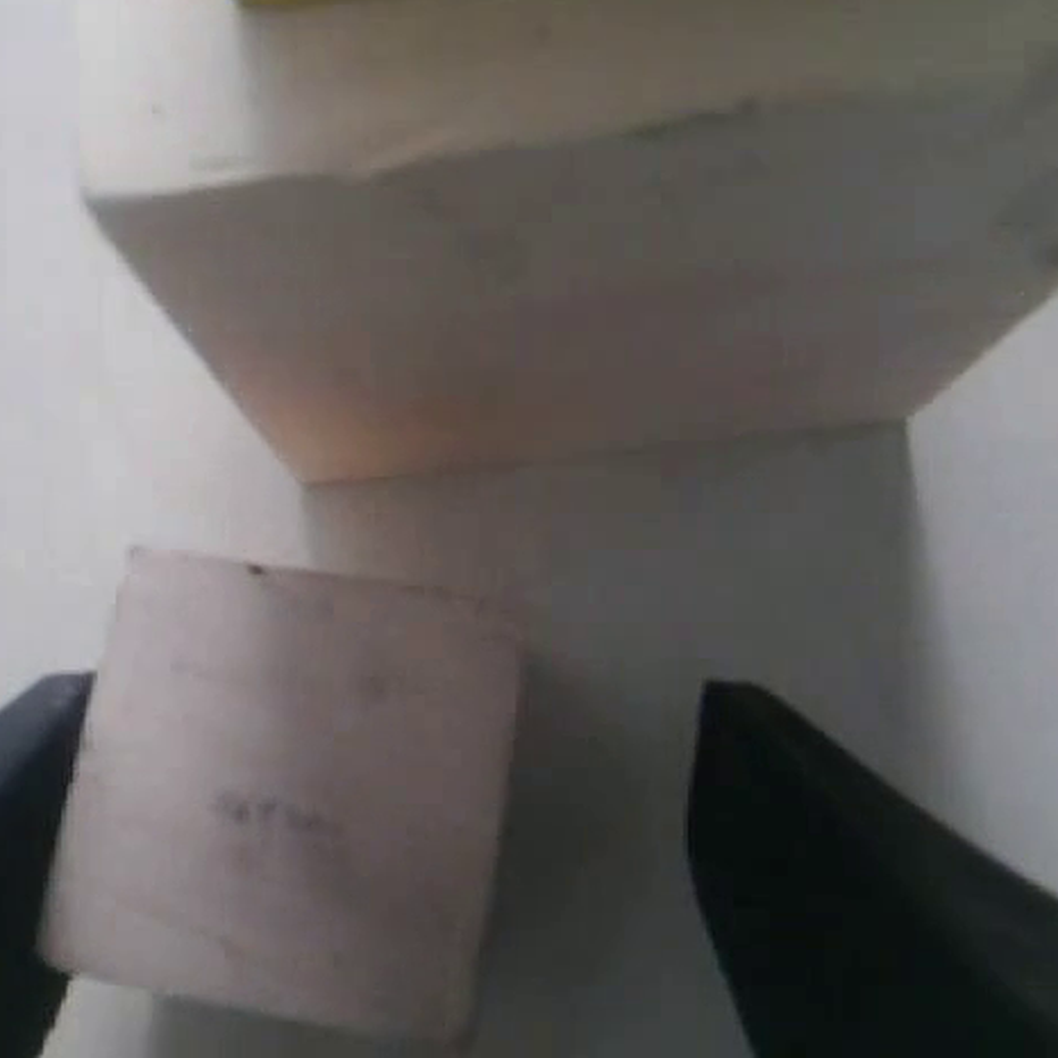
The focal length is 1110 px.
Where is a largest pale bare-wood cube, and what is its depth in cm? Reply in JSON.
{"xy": [278, 843], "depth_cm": 10.0}
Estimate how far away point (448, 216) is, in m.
0.08
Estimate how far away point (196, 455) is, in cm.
15.2
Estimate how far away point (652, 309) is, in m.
0.10
